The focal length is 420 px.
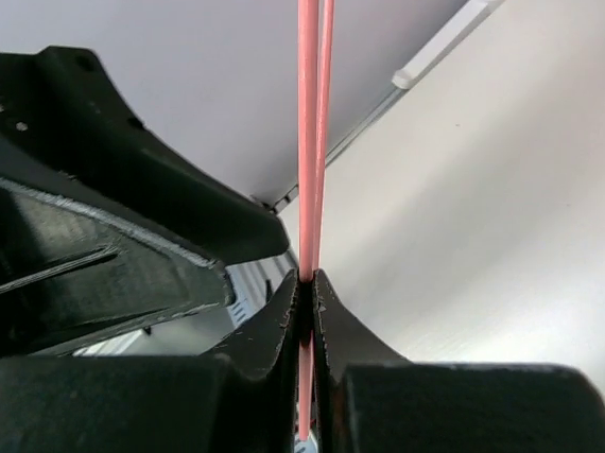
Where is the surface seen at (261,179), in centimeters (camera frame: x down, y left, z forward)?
(-7.8, 6.8, 69.7)

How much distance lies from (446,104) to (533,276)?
0.255 m

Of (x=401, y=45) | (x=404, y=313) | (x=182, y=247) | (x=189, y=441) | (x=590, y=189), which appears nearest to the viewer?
(x=189, y=441)

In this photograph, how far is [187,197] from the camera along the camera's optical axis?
15.2cm

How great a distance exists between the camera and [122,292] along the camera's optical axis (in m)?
0.121

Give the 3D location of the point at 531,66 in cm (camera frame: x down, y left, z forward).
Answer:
(-20.0, -28.5, 50.1)

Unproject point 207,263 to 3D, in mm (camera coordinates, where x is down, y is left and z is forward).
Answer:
(10, 25, 111)

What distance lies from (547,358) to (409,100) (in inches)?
14.78

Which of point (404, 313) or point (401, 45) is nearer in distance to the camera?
point (404, 313)

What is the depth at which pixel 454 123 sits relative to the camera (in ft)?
1.766

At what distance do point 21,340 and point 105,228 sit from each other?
0.168 feet

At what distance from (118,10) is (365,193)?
36.7 centimetres

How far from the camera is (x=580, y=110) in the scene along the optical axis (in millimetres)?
454

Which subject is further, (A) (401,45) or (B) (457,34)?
(A) (401,45)

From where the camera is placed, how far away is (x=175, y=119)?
1.803 feet

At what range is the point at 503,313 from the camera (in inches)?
17.33

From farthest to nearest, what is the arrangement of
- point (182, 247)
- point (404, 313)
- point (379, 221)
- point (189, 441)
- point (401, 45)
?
point (401, 45) > point (379, 221) > point (404, 313) > point (182, 247) > point (189, 441)

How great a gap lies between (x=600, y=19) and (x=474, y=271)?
0.333 metres

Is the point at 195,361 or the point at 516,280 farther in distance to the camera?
the point at 516,280

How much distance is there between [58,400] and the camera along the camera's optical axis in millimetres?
33

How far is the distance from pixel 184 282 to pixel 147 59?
0.444 meters

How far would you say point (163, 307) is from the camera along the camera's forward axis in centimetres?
11.9

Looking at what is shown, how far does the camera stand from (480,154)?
19.92 inches
